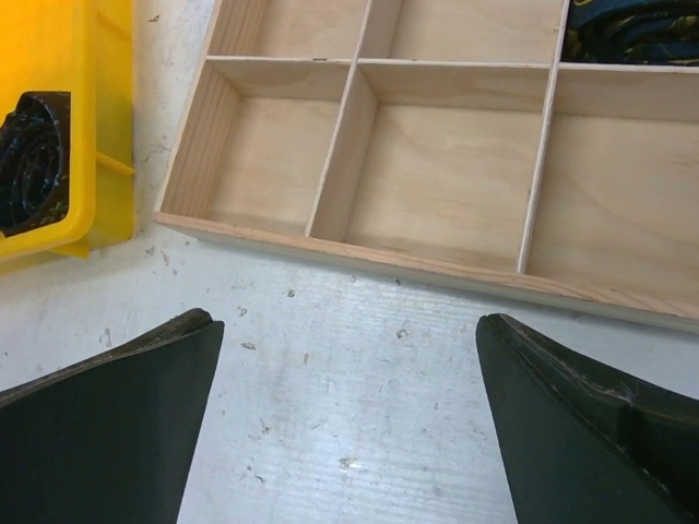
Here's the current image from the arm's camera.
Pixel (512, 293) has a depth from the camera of 237 mm.
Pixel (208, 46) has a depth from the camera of 314 mm.
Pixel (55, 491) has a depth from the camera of 70 mm.
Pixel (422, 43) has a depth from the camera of 313 mm.
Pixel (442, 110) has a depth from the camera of 297 mm.
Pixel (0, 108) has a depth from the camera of 450 mm.
